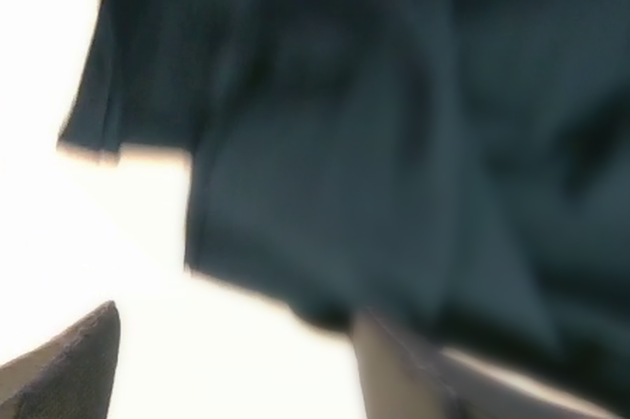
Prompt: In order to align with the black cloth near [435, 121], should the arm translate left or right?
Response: right

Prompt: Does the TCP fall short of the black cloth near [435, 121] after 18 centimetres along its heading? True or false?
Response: False.

